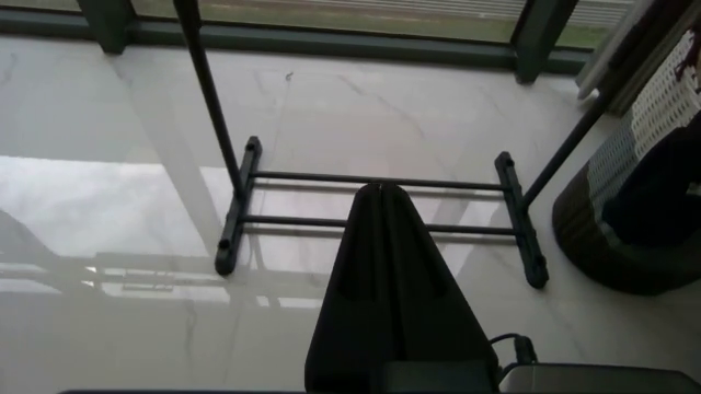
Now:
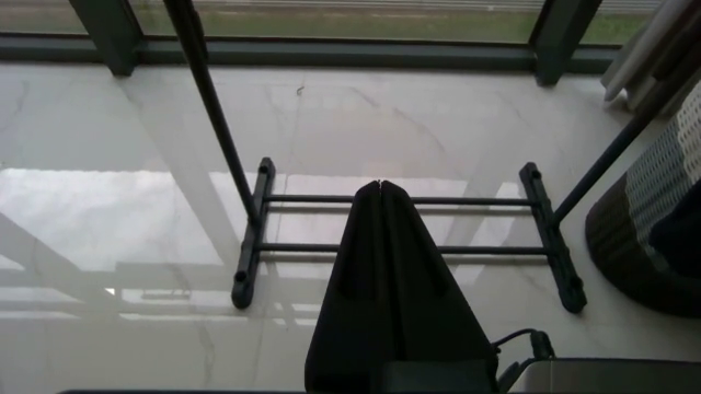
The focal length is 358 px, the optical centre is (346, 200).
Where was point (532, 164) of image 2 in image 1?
[507, 153]
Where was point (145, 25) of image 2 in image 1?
[138, 5]
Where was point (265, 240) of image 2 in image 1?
[250, 212]
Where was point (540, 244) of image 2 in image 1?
[510, 226]
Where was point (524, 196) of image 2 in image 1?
[497, 182]
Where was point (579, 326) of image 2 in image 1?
[541, 300]
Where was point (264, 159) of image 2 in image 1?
[252, 137]
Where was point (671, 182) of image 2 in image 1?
[624, 165]
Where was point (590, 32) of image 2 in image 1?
[565, 35]
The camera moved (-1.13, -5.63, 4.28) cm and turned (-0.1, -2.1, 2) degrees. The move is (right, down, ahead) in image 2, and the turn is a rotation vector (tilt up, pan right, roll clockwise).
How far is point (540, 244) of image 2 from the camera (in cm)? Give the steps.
Same point in image 1: (510, 226)
Lens distortion: small
Without the rotation = (510, 226) rotated by (0.1, 2.1, -2) degrees = (527, 220)
Disparity in y = 220 - 244 = -24 px
Pixels from centre = 220 - 200 = 20 px
Depth = (focal length × move down - pixels from centre × move ahead) / disparity = (358 × (-5.63) - 20 × 4.28) / (-24) = (-2015.54 - 85.6) / (-24) = -2101.14 / (-24) = 87.5 cm
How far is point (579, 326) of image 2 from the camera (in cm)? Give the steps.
Same point in image 1: (541, 300)
Lens distortion: small
Without the rotation = (541, 300) rotated by (0.1, 2.1, -2) degrees = (562, 294)
Disparity in y = 294 - 326 = -32 px
Pixels from centre = 294 - 200 = 94 px
Depth = (focal length × move down - pixels from centre × move ahead) / disparity = (358 × (-5.63) - 94 × 4.28) / (-32) = (-2015.54 - 402.32) / (-32) = -2417.86 / (-32) = 75.6 cm
